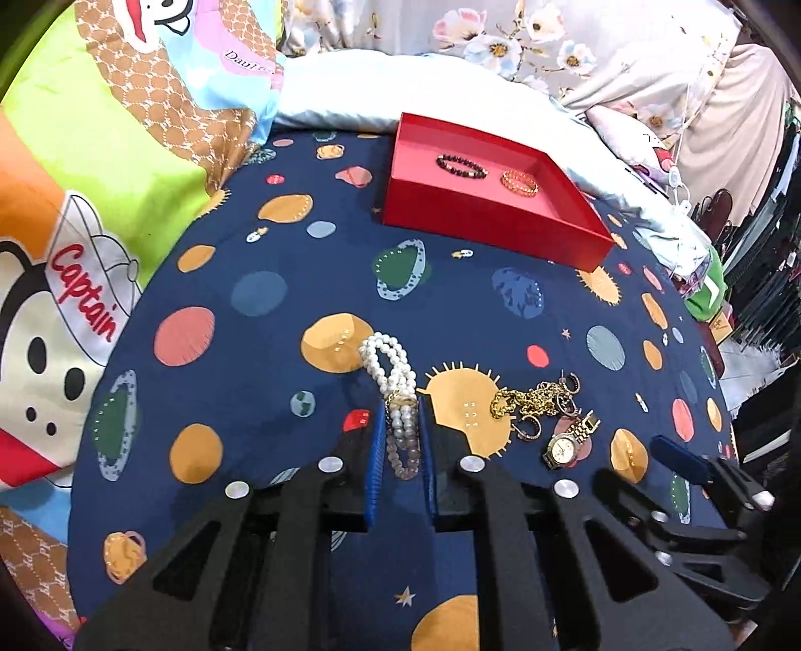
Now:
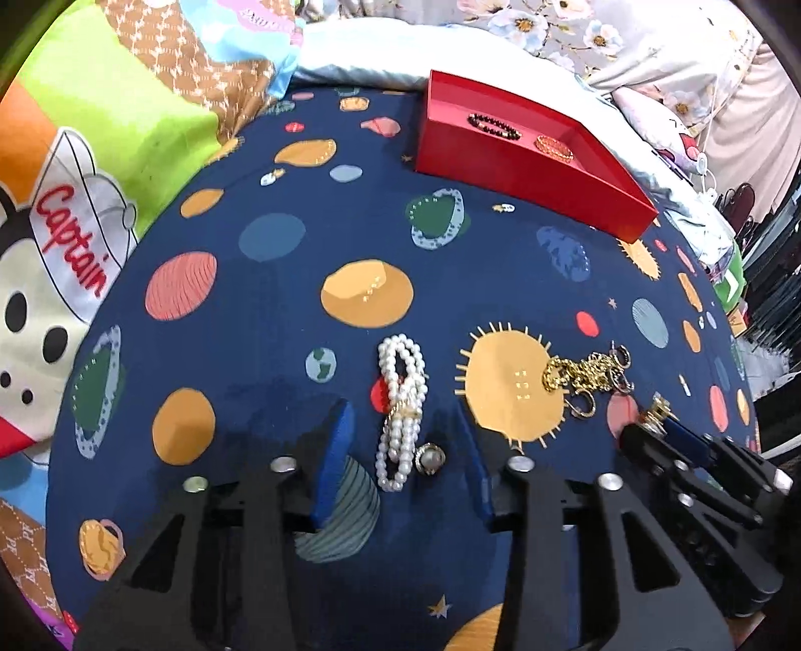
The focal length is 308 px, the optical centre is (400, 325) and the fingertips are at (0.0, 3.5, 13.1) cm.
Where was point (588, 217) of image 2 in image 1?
[546, 253]
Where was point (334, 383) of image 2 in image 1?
[314, 418]
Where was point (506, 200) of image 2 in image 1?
[466, 245]
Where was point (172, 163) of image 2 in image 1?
[167, 219]
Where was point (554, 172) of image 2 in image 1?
[509, 217]
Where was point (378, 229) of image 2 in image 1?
[348, 284]
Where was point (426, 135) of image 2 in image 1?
[391, 191]
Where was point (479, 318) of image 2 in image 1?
[435, 360]
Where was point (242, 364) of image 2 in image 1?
[240, 404]
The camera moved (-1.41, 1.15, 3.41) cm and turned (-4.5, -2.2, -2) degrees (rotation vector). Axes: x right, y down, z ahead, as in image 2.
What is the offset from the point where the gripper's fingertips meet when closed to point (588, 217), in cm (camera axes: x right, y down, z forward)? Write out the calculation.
In image 1: (546, 253)
Lens distortion: too large to triangulate
Estimated depth: about 23.4 cm
Right of the camera: about 17.3 cm
Down from the camera: about -10.0 cm
From the fingertips = (right, down, depth) - fingertips = (17.3, -10.0, 23.4) - (0.0, 3.5, 13.1) = (17.3, -13.5, 10.3) cm
Between the fingers? no
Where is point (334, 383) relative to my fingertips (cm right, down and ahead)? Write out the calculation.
In image 1: (314, 418)
Lens distortion: small
Without the rotation = (314, 418) rotated by (4.5, 2.2, 2) degrees = (326, 389)
Disparity in x = 326 - 334 = -8 px, too small to triangulate
Estimated depth: about 13.0 cm
Right of the camera = (x - centre x) * depth / focal length = (334 - 400) * 13.0 / 308 = -2.8 cm
Down from the camera = (y - centre y) * depth / focal length = (383 - 325) * 13.0 / 308 = 2.4 cm
From the fingertips = (right, down, depth) - fingertips = (-2.8, 2.4, 13.0) - (0.0, 3.5, 13.1) = (-2.8, -1.1, -0.1) cm
Between the fingers? maybe
